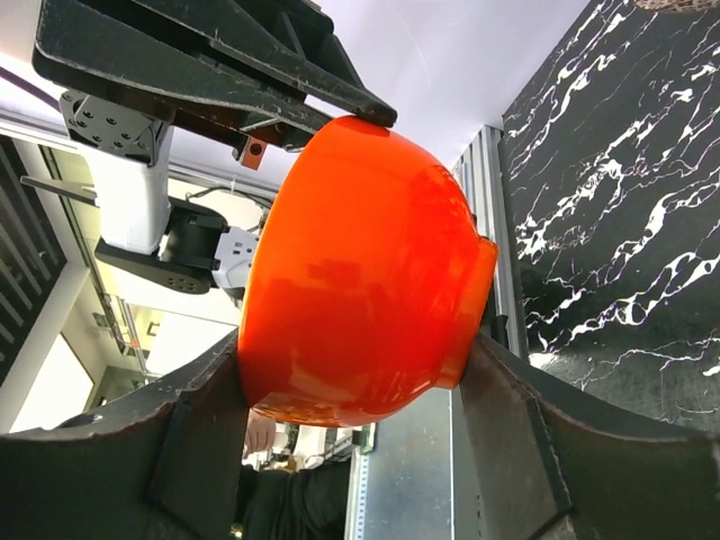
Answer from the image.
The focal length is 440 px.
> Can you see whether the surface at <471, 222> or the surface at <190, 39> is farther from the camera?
surface at <190, 39>
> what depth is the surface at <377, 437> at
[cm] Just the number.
83.6
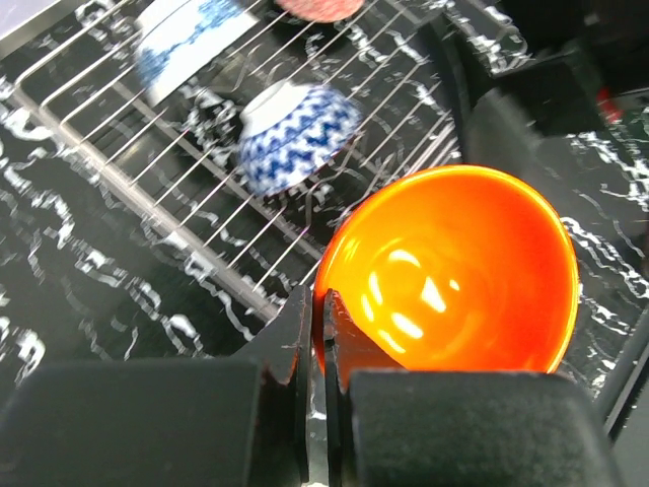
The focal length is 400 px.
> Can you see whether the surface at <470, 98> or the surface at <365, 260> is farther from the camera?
surface at <470, 98>
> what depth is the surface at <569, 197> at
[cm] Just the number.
47.0
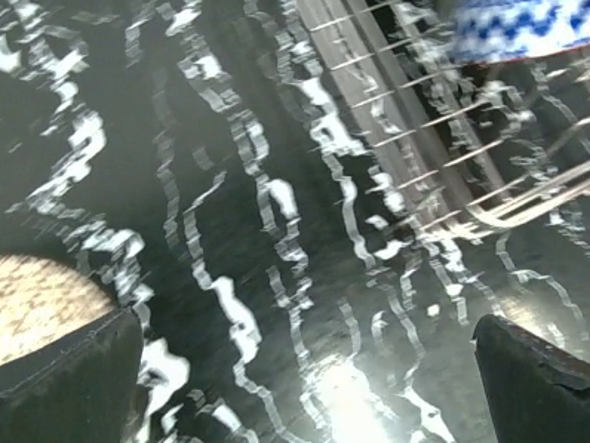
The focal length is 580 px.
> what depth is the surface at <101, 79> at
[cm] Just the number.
37.5
